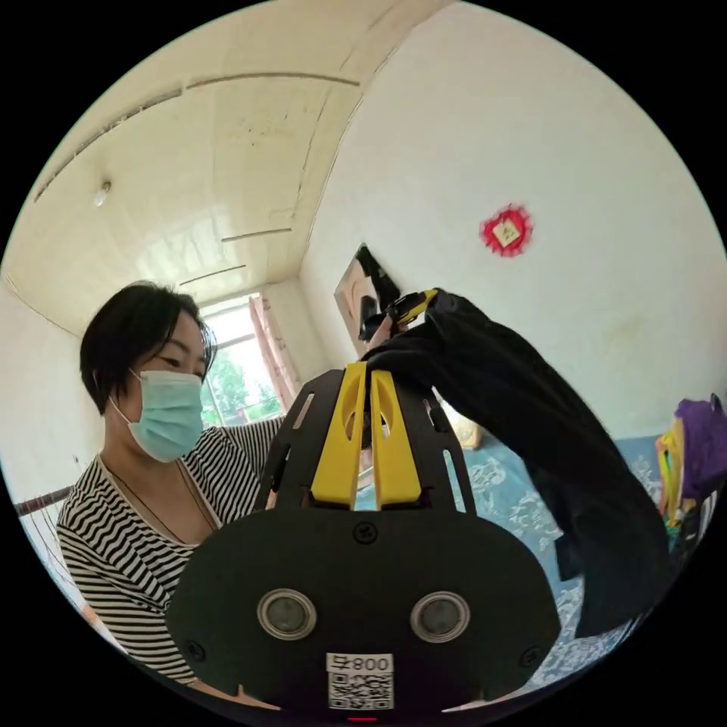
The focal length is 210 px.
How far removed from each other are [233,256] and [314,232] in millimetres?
1319

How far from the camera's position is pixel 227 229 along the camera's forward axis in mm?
2085

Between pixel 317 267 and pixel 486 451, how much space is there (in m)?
3.29

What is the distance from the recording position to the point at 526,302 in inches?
34.92

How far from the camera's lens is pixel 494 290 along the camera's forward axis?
40.57 inches

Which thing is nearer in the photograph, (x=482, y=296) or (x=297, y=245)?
(x=482, y=296)

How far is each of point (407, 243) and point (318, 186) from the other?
1.77 m

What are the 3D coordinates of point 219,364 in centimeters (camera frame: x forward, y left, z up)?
(338.9, 273.8, 11.0)

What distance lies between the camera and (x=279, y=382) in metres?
3.48

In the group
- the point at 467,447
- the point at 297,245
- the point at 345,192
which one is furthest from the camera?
the point at 297,245

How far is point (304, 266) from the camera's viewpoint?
358.2cm

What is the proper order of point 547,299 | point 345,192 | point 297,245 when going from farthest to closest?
point 297,245, point 345,192, point 547,299

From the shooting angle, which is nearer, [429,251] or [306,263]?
[429,251]

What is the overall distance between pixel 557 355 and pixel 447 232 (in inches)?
38.38

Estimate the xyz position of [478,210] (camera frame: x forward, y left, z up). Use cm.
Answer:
(89.8, -62.4, 89.4)

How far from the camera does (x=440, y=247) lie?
1.23 meters

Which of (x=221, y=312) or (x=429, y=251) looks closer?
(x=429, y=251)

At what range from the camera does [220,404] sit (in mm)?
3254

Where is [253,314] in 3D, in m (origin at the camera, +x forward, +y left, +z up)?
(3.590, 2.137, 1.048)

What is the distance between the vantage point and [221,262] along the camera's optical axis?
2.62m

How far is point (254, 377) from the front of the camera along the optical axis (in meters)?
3.52

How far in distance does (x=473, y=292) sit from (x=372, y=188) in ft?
4.41

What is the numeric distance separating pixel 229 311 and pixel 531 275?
4607 mm
